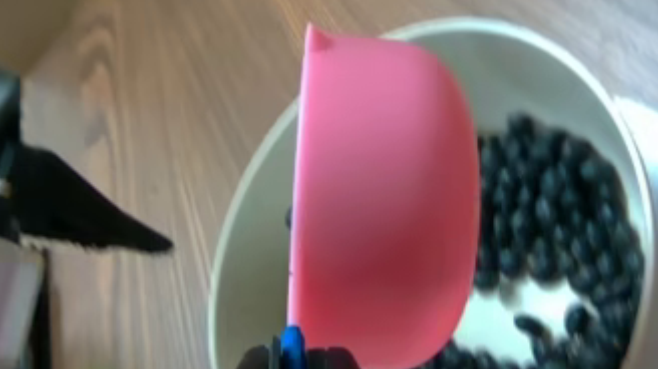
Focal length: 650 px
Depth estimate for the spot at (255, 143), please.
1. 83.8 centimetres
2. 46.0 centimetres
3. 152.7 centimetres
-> 2.
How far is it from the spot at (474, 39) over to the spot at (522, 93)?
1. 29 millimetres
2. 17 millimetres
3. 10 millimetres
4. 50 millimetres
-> 1.
